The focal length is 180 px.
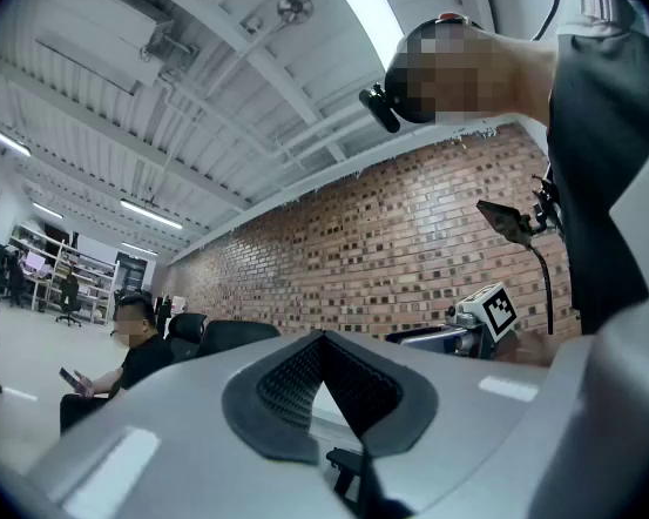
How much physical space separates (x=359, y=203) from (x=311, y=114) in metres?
0.877

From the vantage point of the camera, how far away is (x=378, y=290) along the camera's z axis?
1.154 meters

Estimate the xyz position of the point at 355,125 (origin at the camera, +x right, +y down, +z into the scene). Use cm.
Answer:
(26.3, -111.5, 123.6)

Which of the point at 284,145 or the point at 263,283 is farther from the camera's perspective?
the point at 263,283

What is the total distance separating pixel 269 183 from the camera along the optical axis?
7.647ft

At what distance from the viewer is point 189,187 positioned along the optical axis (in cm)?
225.8

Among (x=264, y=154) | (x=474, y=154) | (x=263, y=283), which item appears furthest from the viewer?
(x=263, y=283)

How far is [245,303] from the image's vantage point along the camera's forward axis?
6.234 feet

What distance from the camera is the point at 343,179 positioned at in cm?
161.4

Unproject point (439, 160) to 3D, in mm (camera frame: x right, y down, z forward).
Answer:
(899, -754, 1118)

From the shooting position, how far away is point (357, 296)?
1226 millimetres

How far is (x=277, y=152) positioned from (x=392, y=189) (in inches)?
44.14

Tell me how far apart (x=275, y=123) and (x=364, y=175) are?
105.7 centimetres

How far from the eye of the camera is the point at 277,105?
1276 millimetres

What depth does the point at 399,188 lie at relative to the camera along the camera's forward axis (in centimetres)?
125.8

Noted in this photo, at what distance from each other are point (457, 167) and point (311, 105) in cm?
129.3

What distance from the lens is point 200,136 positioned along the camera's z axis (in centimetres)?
147.8

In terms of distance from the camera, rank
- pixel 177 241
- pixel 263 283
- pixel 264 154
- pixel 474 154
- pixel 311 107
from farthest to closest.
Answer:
1. pixel 177 241
2. pixel 263 283
3. pixel 264 154
4. pixel 311 107
5. pixel 474 154

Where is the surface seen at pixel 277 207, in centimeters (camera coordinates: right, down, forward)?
(-58.2, -64.6, 209.0)

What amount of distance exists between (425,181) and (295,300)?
142.2 centimetres

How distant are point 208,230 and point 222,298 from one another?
7.308 feet

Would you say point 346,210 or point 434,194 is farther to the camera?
point 346,210

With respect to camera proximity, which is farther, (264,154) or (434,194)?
(264,154)
